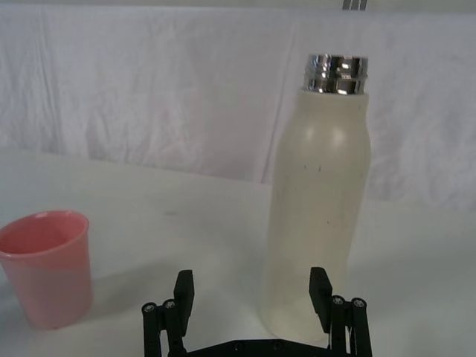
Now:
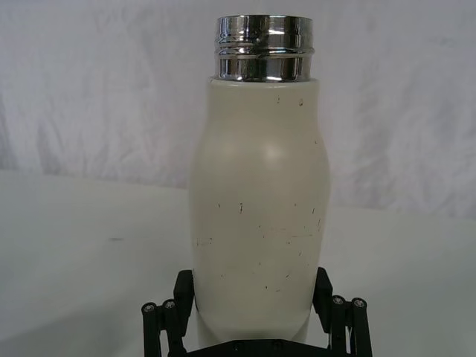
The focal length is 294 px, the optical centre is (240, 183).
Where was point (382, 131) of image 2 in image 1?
[396, 133]
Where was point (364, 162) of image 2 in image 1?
[378, 160]
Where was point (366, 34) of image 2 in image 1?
[386, 49]
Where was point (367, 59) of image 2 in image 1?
[386, 70]
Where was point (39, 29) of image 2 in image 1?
[98, 33]
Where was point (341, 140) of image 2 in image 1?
hidden
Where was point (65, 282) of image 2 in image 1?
[139, 243]
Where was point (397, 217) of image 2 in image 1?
[406, 208]
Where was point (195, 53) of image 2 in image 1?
[235, 59]
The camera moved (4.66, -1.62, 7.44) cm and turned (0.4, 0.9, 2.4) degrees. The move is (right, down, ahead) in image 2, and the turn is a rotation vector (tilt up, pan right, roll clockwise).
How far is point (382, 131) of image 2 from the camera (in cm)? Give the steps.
Same point in image 1: (396, 133)
Lens distortion: small
Corrected for the turn = (396, 133) rotated by (-0.4, -0.9, -2.4) degrees = (388, 129)
Shift in x = 388 - 382 = 6 px, too small to triangulate
Depth by eye: about 47.4 cm
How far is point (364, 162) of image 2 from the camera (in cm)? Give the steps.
Same point in image 1: (378, 160)
Lens distortion: small
Corrected for the turn = (378, 160) rotated by (-0.4, -0.9, -2.4) degrees = (371, 157)
Shift in x = 371 - 364 = 7 px, too small to triangulate
Depth by eye: about 49.9 cm
